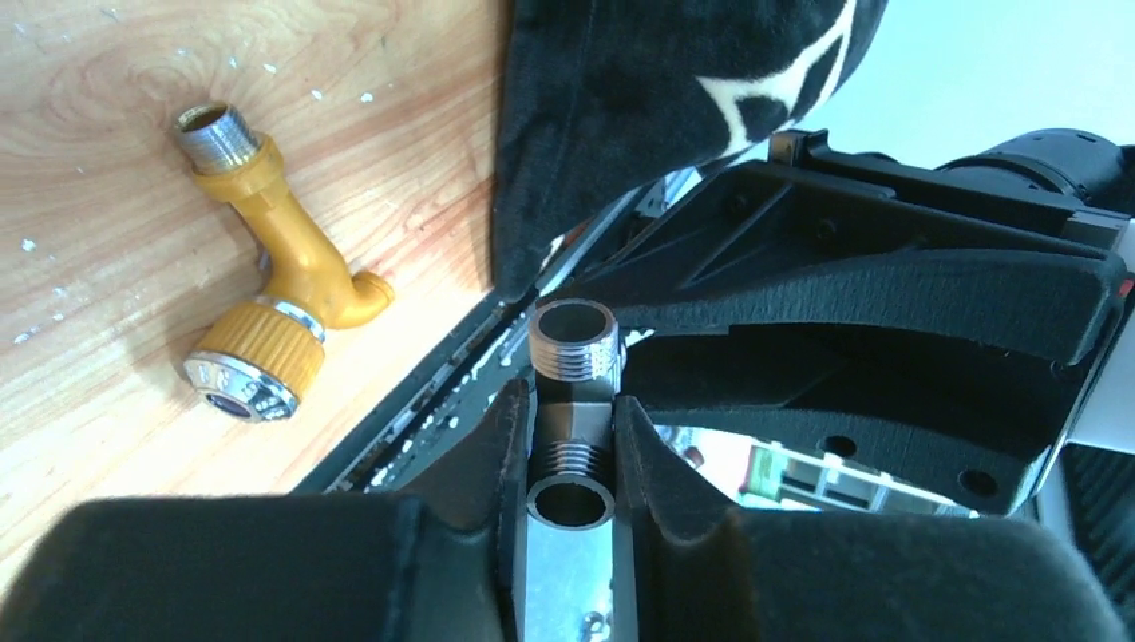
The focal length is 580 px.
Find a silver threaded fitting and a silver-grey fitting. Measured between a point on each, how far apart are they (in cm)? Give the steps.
Silver threaded fitting: at (218, 141), depth: about 17.5 cm
Silver-grey fitting: at (573, 327), depth: about 13.2 cm
Difference across the image: about 12.3 cm
Depth difference = 17.5 - 13.2 = 4.3 cm
Distance = sqrt(difference across the image^2 + depth difference^2) = sqrt(12.3^2 + 4.3^2) = 13.0 cm
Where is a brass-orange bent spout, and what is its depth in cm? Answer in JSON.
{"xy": [253, 361], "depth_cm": 18.8}
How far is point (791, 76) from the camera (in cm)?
31.3
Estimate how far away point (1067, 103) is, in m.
0.58
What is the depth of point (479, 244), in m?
0.35
